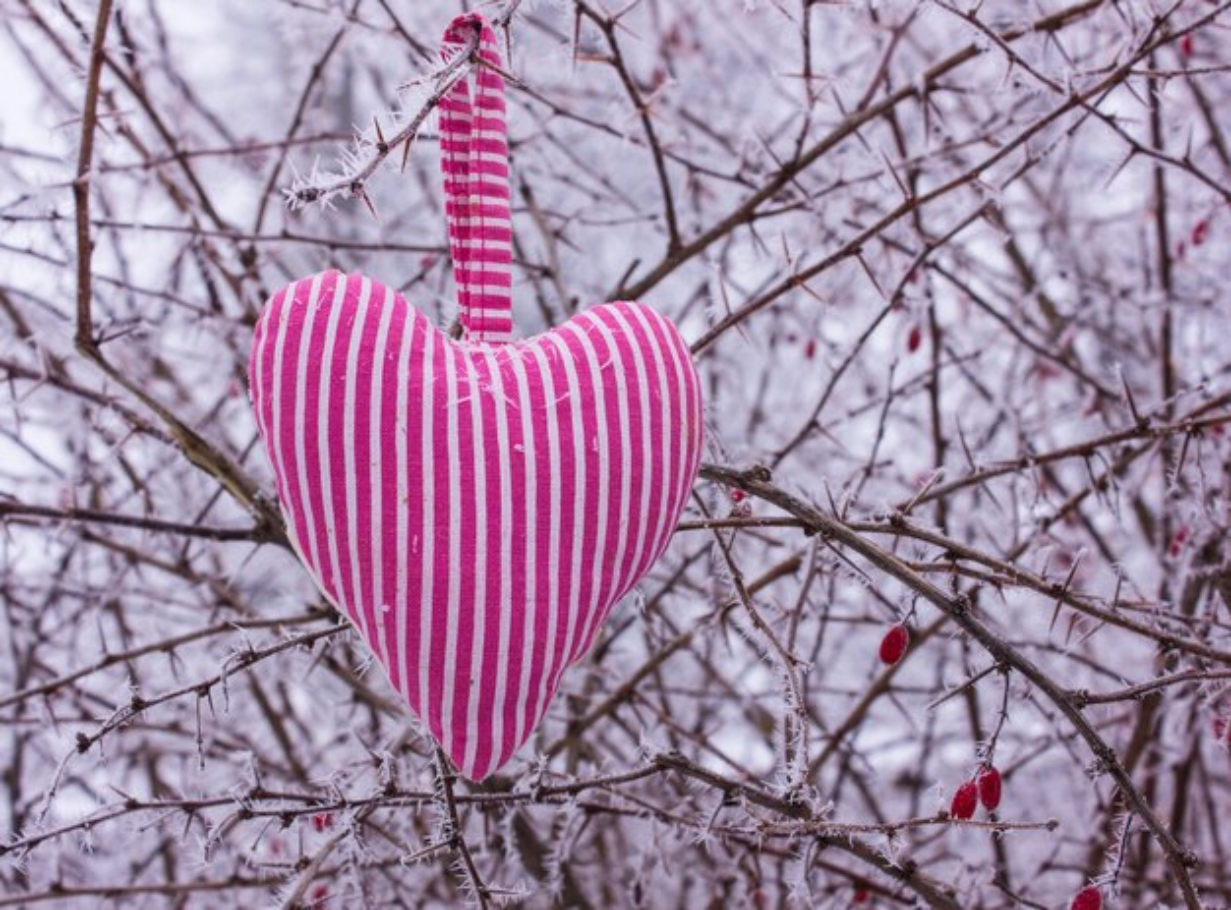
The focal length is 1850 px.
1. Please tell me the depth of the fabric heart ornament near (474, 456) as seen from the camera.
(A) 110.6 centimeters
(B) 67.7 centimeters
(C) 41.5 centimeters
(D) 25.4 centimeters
(C) 41.5 centimeters
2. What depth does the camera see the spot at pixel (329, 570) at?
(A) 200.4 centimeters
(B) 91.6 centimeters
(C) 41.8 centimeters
(C) 41.8 centimeters
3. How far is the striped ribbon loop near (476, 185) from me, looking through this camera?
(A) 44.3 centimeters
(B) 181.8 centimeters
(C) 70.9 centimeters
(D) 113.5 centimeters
(A) 44.3 centimeters
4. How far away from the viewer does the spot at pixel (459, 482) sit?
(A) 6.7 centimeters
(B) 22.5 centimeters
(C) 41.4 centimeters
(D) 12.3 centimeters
(C) 41.4 centimeters
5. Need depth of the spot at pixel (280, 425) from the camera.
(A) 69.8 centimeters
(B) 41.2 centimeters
(B) 41.2 centimeters
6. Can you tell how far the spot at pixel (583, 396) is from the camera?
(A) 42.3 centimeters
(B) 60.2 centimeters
(A) 42.3 centimeters
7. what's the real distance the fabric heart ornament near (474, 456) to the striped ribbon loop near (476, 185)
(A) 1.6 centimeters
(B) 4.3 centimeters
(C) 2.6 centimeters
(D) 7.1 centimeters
(D) 7.1 centimeters
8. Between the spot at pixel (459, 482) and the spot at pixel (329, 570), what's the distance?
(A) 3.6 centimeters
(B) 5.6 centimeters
(A) 3.6 centimeters
